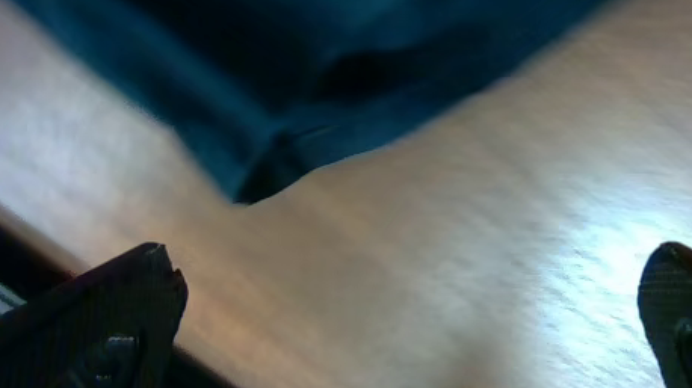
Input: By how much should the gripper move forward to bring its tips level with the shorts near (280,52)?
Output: The shorts near (280,52) is 85 millimeters ahead.
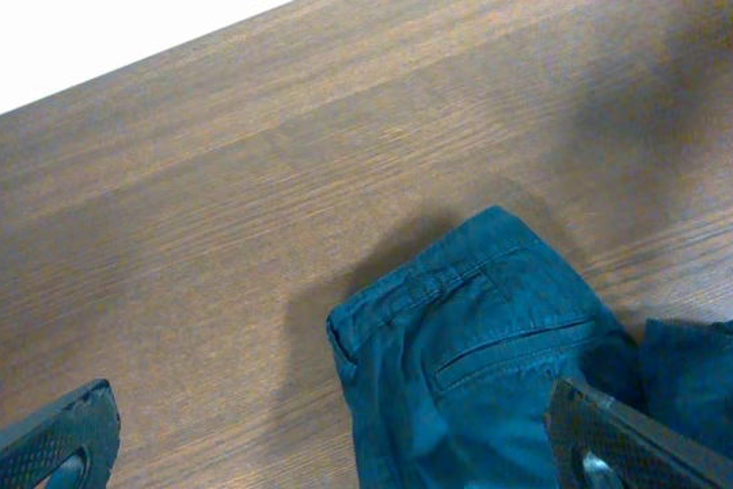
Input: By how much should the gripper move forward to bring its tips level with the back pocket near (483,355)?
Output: The back pocket near (483,355) is 169 millimeters ahead.
